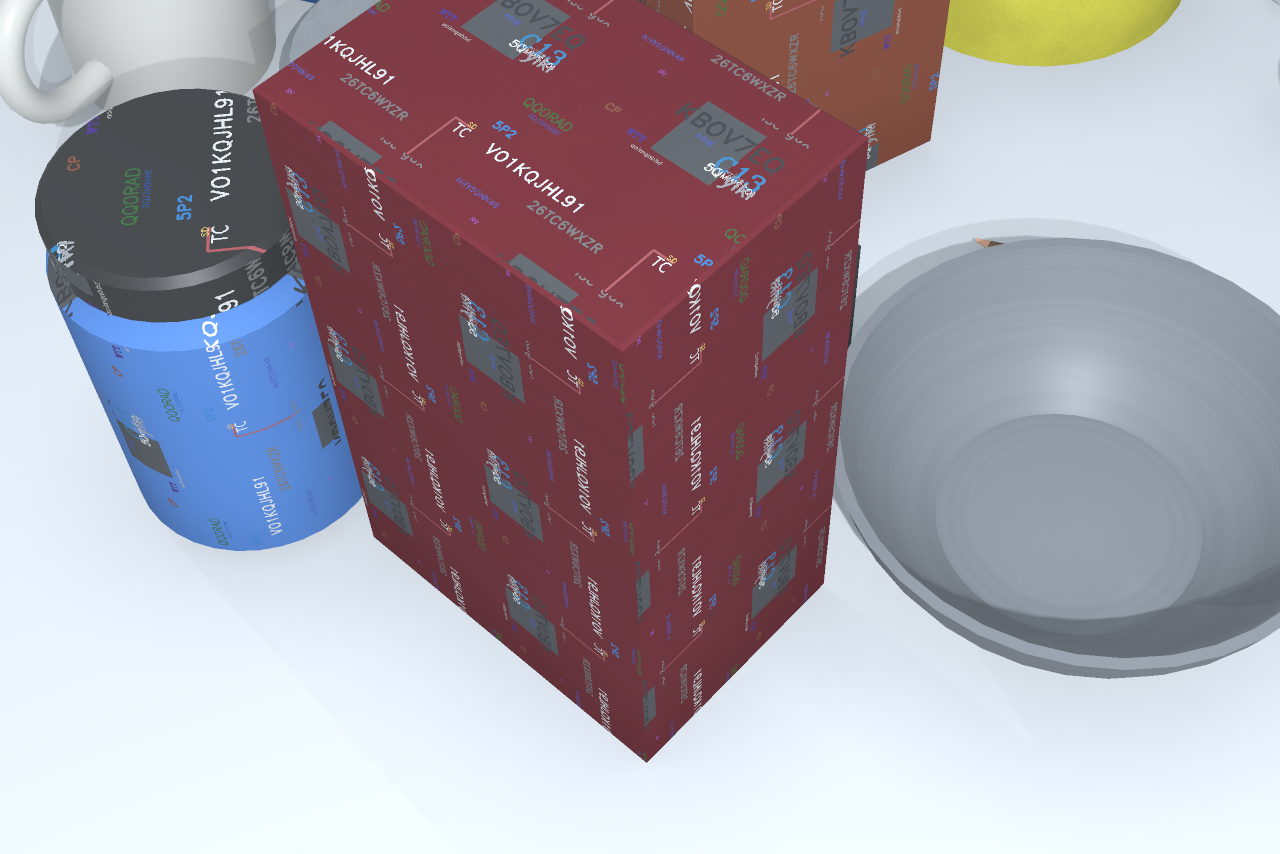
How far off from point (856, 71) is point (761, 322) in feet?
0.631

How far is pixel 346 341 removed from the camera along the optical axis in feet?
1.351

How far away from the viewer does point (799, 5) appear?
1.616 ft

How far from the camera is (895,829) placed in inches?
17.30

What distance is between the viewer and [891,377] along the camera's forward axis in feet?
1.594

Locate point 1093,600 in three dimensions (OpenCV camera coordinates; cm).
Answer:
(11.6, 4.4, 47.0)

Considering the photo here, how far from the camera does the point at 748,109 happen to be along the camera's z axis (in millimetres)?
351

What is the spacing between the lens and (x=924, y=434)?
0.493 m

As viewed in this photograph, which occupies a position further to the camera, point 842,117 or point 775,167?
point 842,117

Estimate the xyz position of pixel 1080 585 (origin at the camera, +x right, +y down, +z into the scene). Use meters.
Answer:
(0.113, 0.041, 0.473)

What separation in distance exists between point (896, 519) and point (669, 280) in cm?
16.6

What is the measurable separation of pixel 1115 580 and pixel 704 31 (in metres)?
0.178

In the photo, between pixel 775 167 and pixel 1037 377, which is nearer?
pixel 775 167

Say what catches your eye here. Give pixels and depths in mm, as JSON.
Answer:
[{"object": "jar", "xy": [197, 318], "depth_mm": 412}, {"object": "bowl", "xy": [1072, 455], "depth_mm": 497}]

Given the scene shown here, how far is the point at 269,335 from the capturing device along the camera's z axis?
0.422 meters

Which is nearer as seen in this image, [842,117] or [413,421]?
[413,421]

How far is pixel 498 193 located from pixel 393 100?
33 millimetres

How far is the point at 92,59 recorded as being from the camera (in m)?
0.571
